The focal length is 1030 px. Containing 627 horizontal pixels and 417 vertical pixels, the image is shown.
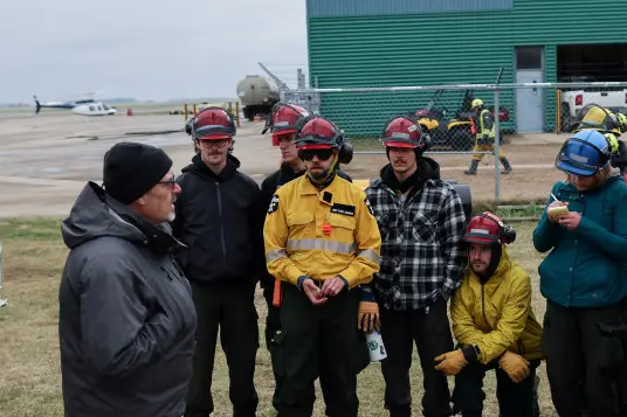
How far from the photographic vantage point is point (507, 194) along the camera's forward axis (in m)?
16.9

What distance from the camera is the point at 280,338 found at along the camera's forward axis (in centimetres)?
593

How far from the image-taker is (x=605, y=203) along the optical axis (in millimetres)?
5514

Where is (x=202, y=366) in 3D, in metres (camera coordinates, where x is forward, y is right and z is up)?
(5.96, -0.64, -0.92)

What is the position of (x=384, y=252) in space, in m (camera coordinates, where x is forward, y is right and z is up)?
(5.96, 0.41, -0.26)

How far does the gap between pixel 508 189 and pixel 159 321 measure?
14.3 m

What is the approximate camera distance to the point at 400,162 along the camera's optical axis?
19.3 ft

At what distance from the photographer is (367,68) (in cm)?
2989

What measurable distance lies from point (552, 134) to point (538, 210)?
12961 mm

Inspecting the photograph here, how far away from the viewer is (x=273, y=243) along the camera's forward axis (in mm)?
5709

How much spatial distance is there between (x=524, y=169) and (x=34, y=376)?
44.6 feet

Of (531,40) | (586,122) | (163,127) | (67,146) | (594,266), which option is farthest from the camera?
(163,127)

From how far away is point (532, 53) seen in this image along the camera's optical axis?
99.5ft

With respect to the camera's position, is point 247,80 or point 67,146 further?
point 67,146

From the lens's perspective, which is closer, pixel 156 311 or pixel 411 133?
pixel 156 311

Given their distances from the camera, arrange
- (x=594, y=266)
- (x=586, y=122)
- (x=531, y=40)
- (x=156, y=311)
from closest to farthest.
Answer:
1. (x=156, y=311)
2. (x=594, y=266)
3. (x=586, y=122)
4. (x=531, y=40)

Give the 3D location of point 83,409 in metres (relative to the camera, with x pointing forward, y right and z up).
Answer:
(3.64, -0.81, -0.71)

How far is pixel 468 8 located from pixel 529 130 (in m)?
3.92

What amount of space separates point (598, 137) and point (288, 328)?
77.9 inches

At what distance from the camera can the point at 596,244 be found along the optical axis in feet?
18.0

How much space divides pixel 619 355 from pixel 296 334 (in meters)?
1.79

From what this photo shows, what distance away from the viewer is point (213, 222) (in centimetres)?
588

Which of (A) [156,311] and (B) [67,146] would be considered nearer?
(A) [156,311]
